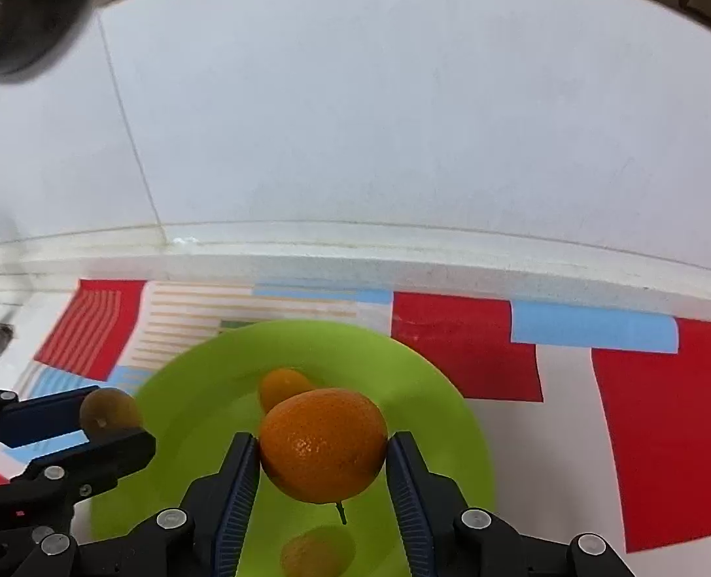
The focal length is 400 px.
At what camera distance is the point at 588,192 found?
0.764ft

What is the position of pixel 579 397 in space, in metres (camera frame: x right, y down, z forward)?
(0.151, 0.068, 0.231)

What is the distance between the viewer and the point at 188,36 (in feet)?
0.645

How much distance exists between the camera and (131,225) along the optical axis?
29.9cm

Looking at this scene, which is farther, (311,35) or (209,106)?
(209,106)

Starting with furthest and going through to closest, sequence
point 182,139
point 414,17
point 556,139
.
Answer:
point 182,139, point 556,139, point 414,17

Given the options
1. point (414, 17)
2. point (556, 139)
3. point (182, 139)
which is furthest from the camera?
point (182, 139)

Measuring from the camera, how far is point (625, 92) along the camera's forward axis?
0.183 m

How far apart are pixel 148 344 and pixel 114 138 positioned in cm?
16.1

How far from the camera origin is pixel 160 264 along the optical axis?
0.996ft

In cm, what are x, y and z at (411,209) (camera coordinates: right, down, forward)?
(3.8, -5.3, 26.6)

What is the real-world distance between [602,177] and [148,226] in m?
0.342

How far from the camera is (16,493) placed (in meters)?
0.068

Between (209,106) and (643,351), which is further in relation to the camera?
(643,351)

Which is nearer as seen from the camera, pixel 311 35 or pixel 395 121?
pixel 311 35

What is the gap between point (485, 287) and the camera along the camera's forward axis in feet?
0.912

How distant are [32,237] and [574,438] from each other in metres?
0.505

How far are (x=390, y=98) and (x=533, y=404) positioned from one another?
20.5cm

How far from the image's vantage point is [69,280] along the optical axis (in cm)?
33.0

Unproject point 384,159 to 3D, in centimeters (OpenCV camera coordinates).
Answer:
(1.9, -8.1, 24.4)

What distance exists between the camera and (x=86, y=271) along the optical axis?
31.9 cm

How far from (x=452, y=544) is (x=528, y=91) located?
22.9 cm

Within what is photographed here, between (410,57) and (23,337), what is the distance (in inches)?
15.89
